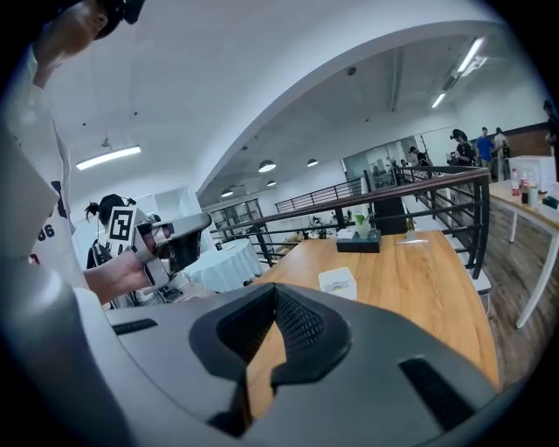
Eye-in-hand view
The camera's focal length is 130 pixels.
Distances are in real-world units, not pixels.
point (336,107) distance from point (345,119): 1.0 metres
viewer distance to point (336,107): 3.3 metres
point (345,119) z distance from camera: 4.0 metres
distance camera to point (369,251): 0.6 metres
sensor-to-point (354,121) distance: 4.1 metres
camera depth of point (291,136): 4.7 metres
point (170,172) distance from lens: 2.6 metres
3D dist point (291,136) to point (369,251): 5.4 metres
